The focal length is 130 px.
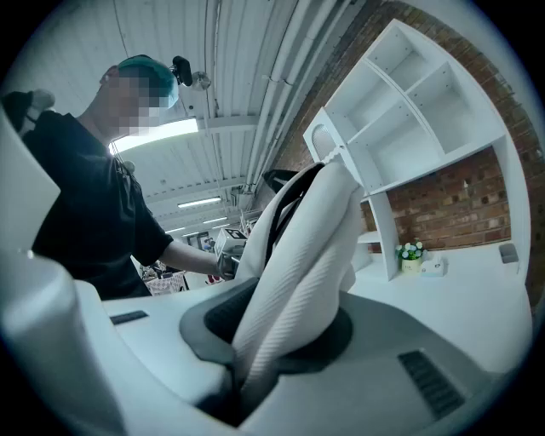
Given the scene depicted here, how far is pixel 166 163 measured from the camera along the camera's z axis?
6.741 ft

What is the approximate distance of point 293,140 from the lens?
166.2 centimetres

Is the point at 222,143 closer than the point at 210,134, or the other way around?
the point at 210,134

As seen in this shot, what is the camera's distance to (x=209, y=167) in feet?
8.80

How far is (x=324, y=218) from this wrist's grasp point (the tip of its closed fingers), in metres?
0.07

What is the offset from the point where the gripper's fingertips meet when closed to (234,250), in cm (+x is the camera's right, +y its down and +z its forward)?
(-7.9, 2.8, 18.5)

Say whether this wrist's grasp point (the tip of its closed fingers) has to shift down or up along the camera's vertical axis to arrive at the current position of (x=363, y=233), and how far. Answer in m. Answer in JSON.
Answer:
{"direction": "down", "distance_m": 0.083}

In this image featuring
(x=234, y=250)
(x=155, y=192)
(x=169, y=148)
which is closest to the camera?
(x=234, y=250)

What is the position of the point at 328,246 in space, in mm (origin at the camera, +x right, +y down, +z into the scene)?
(36, 19, 75)

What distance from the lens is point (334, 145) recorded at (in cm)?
72.3

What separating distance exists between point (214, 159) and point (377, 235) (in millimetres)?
2913

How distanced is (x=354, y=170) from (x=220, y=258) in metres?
0.76

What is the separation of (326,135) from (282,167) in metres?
1.47

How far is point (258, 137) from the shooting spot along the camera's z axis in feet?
5.48

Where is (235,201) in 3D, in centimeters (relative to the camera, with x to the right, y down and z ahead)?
(-105.8, -44.3, 374.5)

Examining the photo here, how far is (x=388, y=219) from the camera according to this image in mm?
619

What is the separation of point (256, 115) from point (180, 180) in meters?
2.37

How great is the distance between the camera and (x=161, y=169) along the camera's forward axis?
2.14 m

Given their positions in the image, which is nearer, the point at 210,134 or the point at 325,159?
the point at 325,159

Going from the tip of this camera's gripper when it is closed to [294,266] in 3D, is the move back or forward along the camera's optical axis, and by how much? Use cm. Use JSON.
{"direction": "back", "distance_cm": 3.7}

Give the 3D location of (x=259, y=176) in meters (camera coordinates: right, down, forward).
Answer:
(-0.271, -0.917, 2.903)

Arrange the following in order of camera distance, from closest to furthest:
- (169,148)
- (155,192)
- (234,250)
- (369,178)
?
(234,250), (369,178), (169,148), (155,192)

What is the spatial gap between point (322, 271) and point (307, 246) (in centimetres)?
1.7

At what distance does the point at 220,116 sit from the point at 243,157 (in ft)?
3.92

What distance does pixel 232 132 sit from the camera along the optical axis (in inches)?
75.25

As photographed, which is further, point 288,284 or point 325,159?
point 325,159

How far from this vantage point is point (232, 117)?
5.182ft
